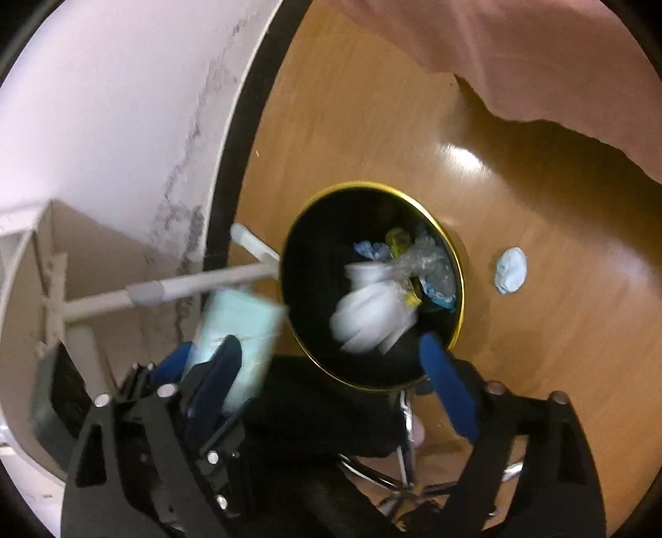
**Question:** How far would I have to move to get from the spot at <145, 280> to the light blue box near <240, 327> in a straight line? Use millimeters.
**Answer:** 675 millimeters

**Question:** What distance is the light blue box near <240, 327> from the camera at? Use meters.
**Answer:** 0.201 meters

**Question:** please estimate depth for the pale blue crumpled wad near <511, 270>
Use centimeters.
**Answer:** 36.6 centimeters

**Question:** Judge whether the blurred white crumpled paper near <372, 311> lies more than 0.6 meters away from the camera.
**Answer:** no

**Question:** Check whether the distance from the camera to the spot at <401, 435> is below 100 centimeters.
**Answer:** yes

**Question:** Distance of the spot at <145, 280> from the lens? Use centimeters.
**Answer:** 64.2 centimeters

